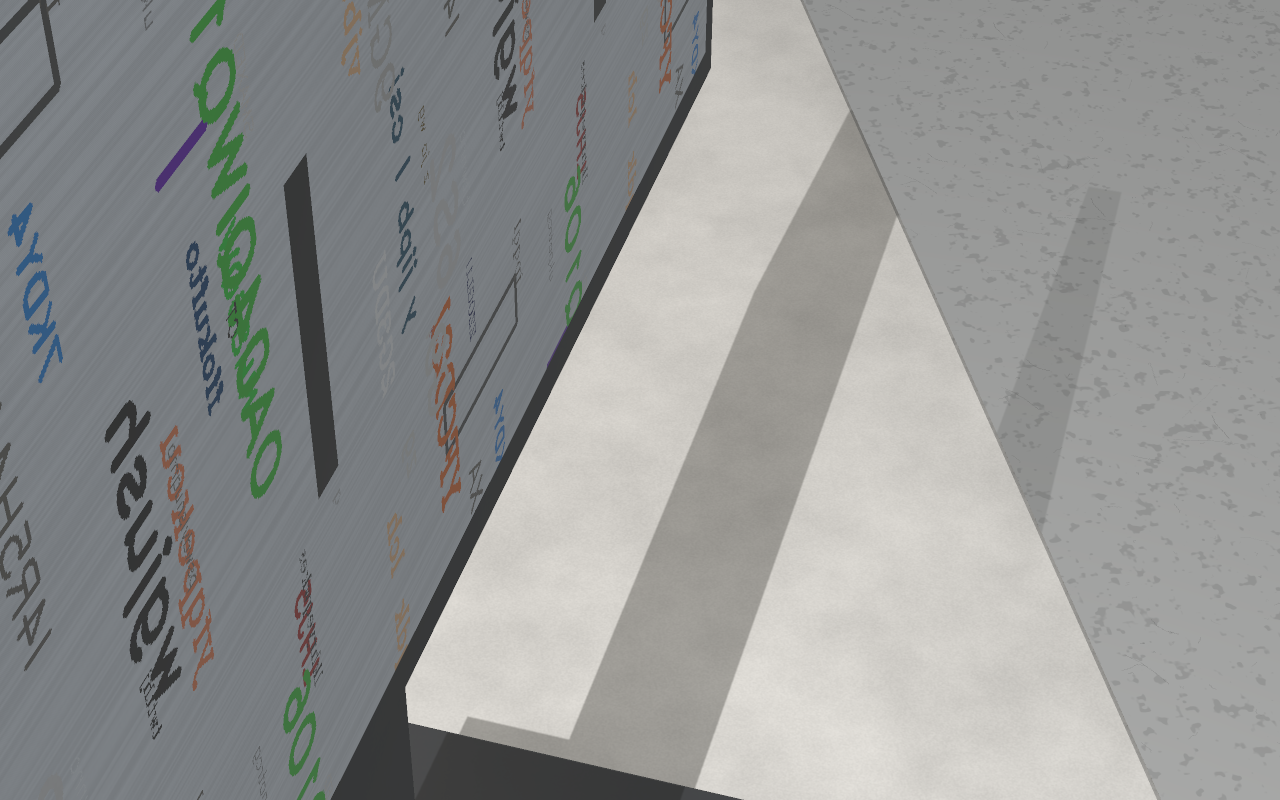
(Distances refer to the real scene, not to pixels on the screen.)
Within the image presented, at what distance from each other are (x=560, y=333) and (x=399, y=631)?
109 mm

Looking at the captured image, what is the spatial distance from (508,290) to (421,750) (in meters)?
0.195

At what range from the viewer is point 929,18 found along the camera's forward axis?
83.82 inches

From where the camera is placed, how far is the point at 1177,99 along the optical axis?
2032 millimetres

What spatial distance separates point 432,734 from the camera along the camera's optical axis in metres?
0.671

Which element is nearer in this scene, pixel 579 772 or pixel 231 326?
pixel 231 326

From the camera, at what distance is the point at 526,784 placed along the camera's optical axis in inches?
25.88

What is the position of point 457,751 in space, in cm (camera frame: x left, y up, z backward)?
(5.1, -9.9, -66.6)

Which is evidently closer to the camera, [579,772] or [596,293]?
[596,293]

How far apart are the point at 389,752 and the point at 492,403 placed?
0.083m

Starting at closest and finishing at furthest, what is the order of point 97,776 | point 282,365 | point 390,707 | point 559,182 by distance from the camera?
point 97,776, point 282,365, point 390,707, point 559,182

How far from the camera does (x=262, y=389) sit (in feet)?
1.269

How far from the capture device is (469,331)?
1.626ft

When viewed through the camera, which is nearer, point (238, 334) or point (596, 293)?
point (238, 334)

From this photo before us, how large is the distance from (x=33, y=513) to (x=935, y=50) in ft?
6.022

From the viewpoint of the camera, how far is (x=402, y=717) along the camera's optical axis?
0.538 metres

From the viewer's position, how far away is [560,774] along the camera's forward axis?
2.166 ft

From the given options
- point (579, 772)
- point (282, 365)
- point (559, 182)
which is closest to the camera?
point (282, 365)

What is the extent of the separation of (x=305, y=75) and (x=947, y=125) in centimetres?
166.1

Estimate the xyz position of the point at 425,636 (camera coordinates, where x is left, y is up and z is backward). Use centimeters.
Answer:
(4.6, -5.1, -50.9)

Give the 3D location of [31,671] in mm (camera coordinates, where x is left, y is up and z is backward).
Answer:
(83, -37, -323)

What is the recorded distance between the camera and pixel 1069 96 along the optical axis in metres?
2.035
